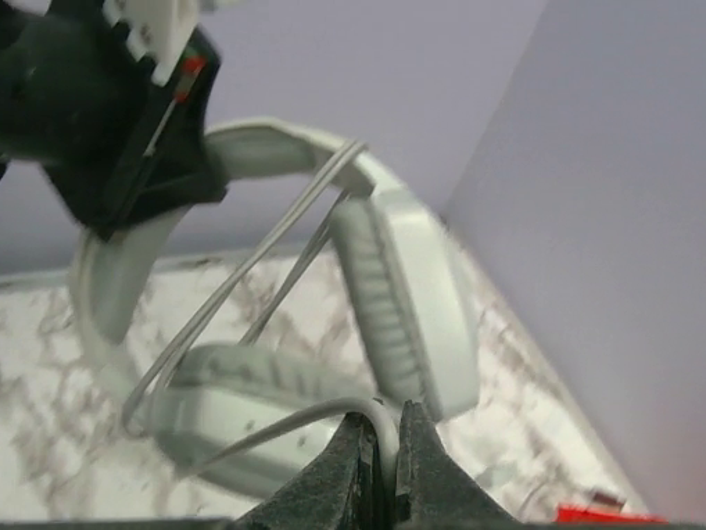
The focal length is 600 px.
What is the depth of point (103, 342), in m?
0.296
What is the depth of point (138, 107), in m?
0.238
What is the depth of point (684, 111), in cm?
64.2
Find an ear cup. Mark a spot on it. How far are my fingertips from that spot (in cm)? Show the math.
Where the fingertips would meet: pixel (395, 413), depth ≈ 14.9 cm
Ear cup: pixel (394, 249), depth ≈ 26.5 cm
Ahead = object depth − fingertip depth = 26.5 − 14.9 = 11.6 cm
Right of the fingertips ≈ -0.5 cm
Down from the fingertips ≈ -5.7 cm
Total distance = √(ahead² + right² + down²) = √(11.6² + (-0.5)² + (-5.7)²) = 12.9 cm
